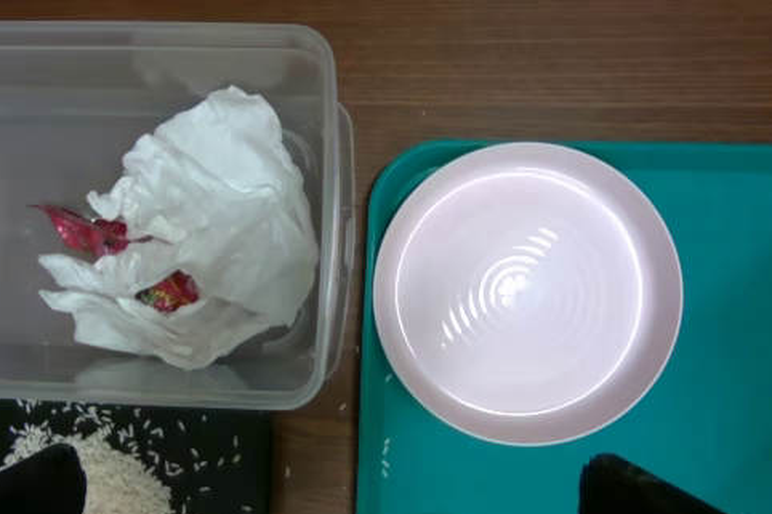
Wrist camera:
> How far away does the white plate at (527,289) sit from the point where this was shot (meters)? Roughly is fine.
0.33
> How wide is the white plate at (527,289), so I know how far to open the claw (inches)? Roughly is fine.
7
